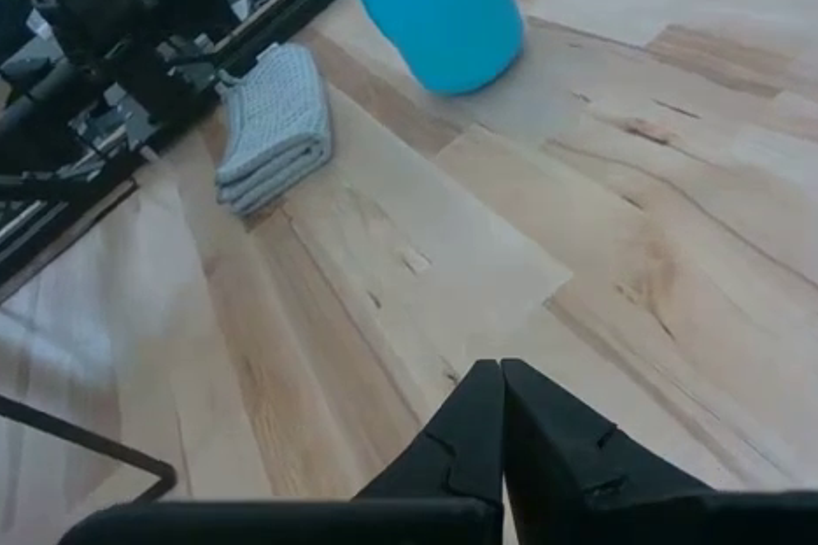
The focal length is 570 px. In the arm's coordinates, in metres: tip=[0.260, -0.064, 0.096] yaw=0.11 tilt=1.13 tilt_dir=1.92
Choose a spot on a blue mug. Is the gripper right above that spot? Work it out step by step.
Blue mug: pixel (444, 20)
Going straight down, the gripper lands at: (629, 543)
Gap right in the image: about -0.035 m
Gap up in the image: about 0.286 m
Image right, in the arm's axes = (cos(yaw), sin(yaw)) = (cos(0.11), sin(0.11)) = (0.994, 0.110)
Image up, in the arm's axes = (-sin(yaw), cos(yaw)) = (-0.110, 0.994)
Move = gap right * image right + gap up * image up = -0.035 * (0.994, 0.110) + 0.286 * (-0.110, 0.994) = (-0.066, 0.280) m
New position = tip + move = (0.260, -0.064) + (-0.066, 0.280) = (0.194, 0.216) m
Distance to move = sqrt((-0.066)^2 + 0.280^2) = 0.288 m
Lined up (within 0.02 m)? 0.288 >= 0.02, so no
